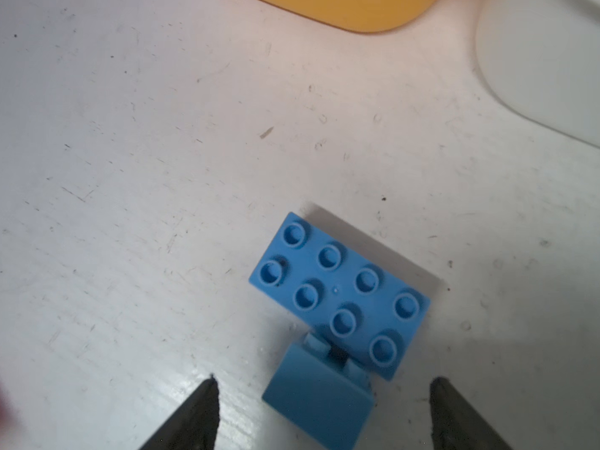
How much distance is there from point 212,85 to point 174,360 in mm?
132

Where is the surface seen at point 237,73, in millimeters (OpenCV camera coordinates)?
(-33, -77, 161)

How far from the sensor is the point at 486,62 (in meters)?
0.123

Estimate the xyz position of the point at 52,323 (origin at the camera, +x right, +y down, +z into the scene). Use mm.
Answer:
(-117, 44, 146)

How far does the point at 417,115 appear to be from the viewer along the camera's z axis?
5.39 inches

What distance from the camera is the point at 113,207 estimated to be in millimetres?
155

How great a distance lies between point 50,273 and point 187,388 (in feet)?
0.295

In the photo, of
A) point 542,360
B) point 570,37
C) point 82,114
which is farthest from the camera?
point 82,114

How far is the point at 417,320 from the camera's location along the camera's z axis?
0.100m

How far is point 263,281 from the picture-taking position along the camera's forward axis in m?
0.109

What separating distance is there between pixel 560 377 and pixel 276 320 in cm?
11.6

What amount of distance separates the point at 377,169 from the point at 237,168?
0.228ft

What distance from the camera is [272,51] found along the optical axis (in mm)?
160

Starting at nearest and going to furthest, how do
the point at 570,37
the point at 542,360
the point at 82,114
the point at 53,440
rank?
the point at 570,37 < the point at 542,360 < the point at 53,440 < the point at 82,114

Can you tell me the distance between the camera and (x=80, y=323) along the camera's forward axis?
5.65 inches

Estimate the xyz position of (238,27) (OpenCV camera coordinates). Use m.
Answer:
(-0.034, -0.105, 0.168)

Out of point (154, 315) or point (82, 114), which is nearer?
point (154, 315)

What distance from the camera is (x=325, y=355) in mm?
98

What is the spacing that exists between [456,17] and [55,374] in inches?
10.09

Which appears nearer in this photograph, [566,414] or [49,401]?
[566,414]

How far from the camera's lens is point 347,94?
0.146 metres

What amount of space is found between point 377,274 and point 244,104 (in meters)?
0.109

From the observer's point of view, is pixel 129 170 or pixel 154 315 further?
pixel 129 170
